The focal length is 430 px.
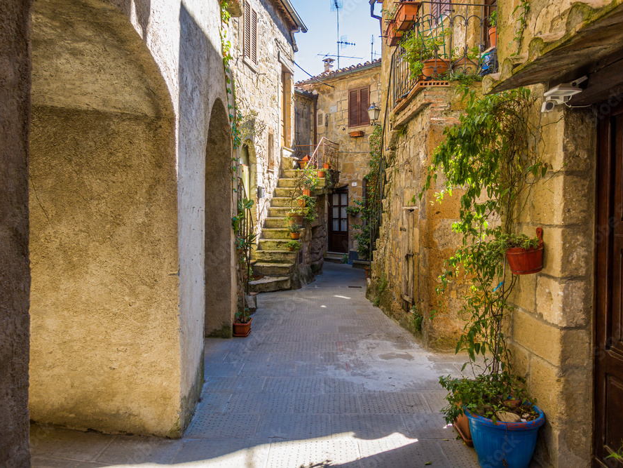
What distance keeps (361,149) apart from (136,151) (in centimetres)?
1311

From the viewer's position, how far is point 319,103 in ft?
55.1

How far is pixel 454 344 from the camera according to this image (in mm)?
5084

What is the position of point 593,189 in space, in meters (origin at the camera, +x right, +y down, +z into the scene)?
(1.63, -0.25, 2.50)

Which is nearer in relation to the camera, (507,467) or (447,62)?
(507,467)

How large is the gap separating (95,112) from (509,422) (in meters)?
3.40

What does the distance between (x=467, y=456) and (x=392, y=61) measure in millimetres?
6422

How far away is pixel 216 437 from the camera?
10.4 feet

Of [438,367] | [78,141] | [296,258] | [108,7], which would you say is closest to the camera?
[108,7]

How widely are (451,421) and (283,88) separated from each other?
11.5 meters

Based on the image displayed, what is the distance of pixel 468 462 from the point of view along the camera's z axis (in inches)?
112

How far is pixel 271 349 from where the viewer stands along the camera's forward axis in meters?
5.23

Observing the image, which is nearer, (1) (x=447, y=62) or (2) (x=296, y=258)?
(1) (x=447, y=62)

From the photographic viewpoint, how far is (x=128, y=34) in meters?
2.30

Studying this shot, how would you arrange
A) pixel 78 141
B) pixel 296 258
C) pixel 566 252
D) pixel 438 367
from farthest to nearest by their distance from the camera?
pixel 296 258 > pixel 438 367 > pixel 78 141 > pixel 566 252

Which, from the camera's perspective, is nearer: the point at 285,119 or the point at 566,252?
the point at 566,252

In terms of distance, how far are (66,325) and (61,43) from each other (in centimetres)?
199

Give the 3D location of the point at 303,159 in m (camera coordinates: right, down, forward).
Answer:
(-0.26, -2.30, 13.25)

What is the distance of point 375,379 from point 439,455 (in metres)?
1.39

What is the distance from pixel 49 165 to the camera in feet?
10.2

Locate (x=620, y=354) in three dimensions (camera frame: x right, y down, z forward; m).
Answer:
(1.66, 0.65, 2.33)

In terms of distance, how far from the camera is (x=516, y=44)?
9.13ft

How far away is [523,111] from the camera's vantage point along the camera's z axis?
2881 millimetres
